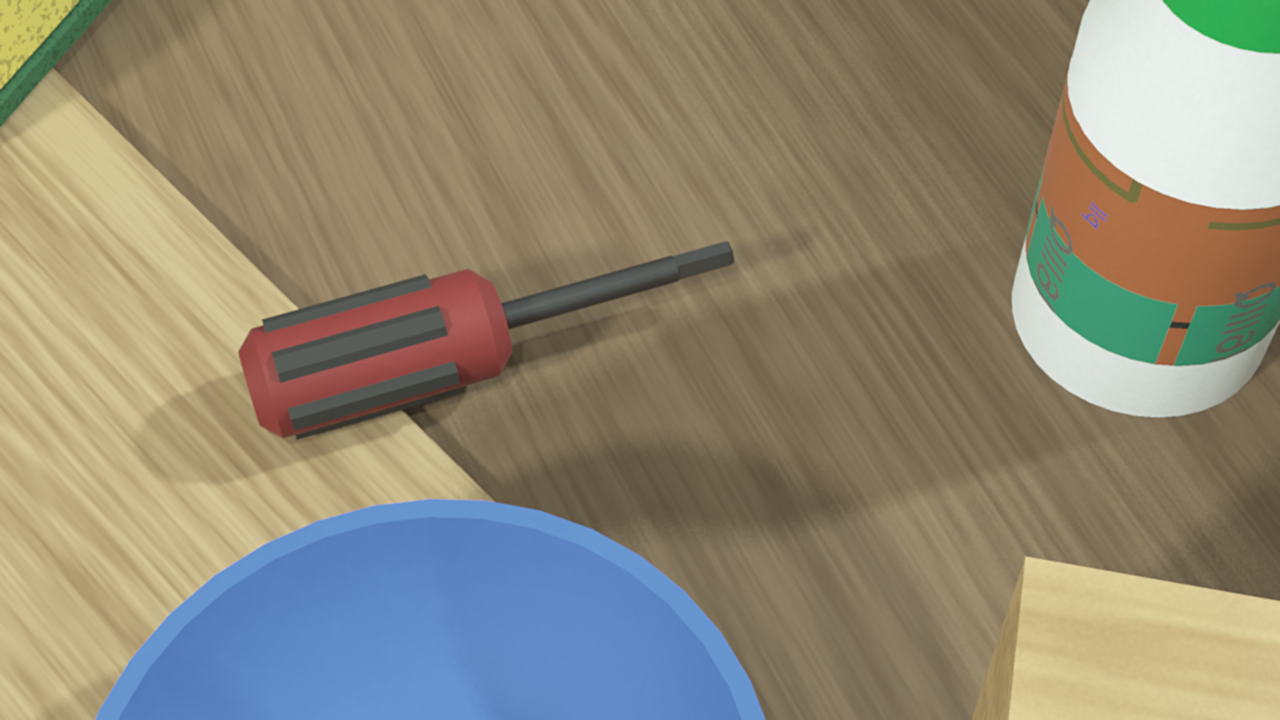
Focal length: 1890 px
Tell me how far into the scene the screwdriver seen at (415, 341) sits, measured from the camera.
29.8 centimetres.
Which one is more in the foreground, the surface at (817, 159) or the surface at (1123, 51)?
The surface at (1123, 51).
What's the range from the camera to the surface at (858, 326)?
32.4 centimetres.
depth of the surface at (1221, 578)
29.6 centimetres.
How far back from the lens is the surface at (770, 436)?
31.2 centimetres.
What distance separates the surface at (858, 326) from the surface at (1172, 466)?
5.7 centimetres.
